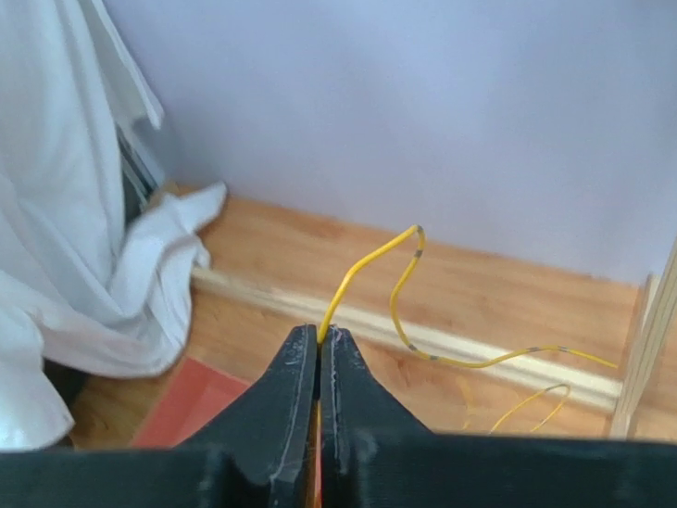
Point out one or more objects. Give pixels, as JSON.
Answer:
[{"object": "yellow wire", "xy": [364, 262]}]

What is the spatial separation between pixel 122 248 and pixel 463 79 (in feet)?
1.322

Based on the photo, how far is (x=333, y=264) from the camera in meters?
0.684

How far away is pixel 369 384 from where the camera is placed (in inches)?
4.08

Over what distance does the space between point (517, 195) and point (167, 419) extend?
1.295 ft

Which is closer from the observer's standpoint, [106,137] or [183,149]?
[106,137]

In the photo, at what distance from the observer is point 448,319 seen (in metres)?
0.608

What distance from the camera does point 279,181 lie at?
71.5 centimetres

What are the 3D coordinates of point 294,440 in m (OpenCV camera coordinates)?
(-0.006, 0.025, 0.080)

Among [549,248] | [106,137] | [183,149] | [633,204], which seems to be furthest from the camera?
[183,149]

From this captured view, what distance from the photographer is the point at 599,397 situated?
0.506 metres

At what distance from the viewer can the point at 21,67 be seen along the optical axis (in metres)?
0.516

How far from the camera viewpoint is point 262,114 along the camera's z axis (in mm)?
632

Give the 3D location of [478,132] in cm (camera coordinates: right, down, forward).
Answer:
(12.0, -10.5, 52.3)

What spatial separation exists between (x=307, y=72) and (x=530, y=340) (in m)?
0.328

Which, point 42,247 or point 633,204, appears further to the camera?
point 42,247

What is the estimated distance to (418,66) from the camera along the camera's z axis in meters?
0.496

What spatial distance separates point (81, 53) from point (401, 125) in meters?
0.327
